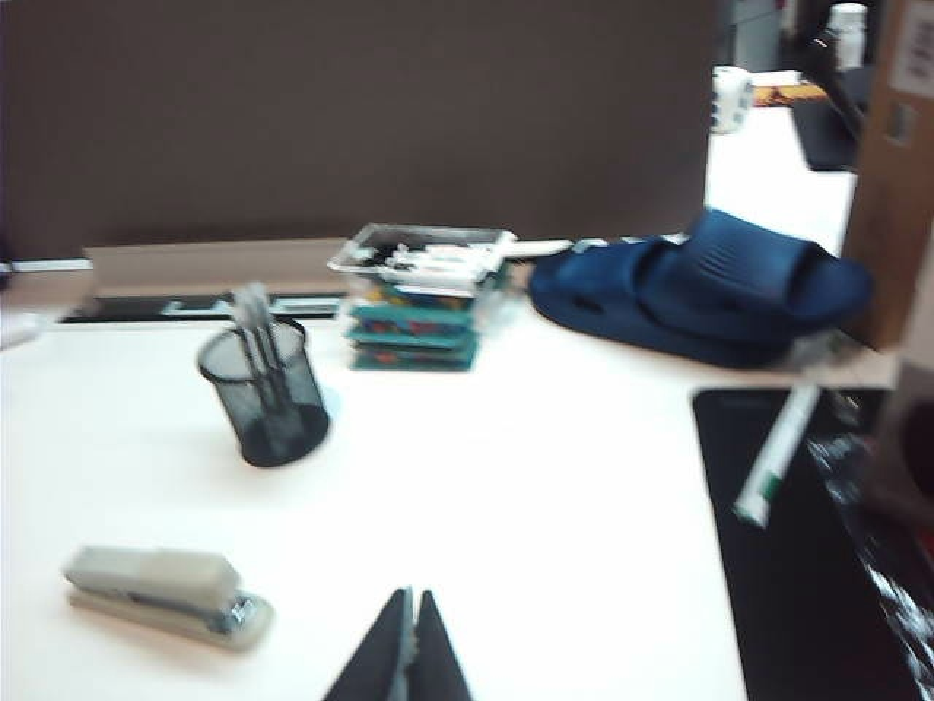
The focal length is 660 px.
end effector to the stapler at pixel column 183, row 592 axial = 21.3 centimeters
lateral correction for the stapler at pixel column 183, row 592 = left 18.0 centimeters
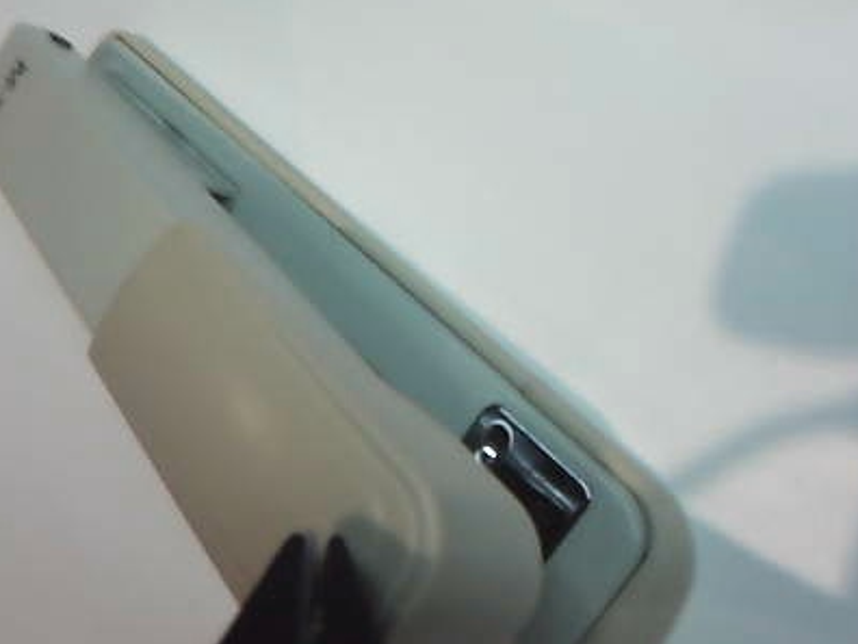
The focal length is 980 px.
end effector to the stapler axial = 2.6 centimeters
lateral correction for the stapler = left 0.5 centimeters
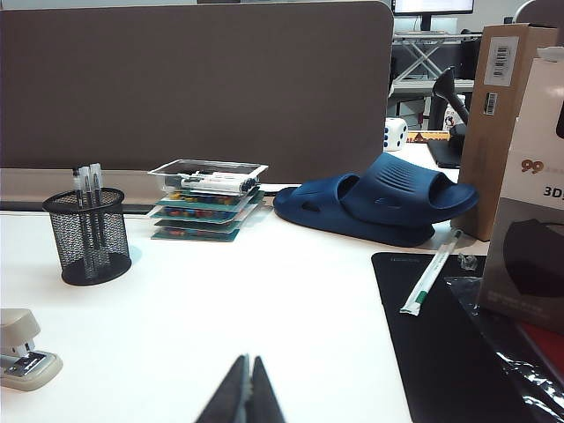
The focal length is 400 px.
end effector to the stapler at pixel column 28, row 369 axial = 15.5 centimeters
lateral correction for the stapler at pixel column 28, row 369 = left 21.6 centimeters
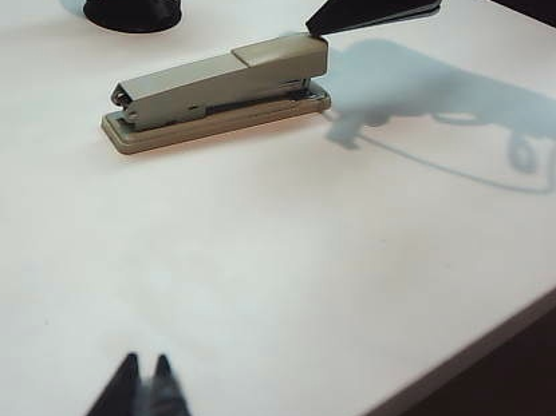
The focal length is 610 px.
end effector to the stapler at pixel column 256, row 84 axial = 28.1 centimeters
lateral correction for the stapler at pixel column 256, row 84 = right 3.9 centimeters
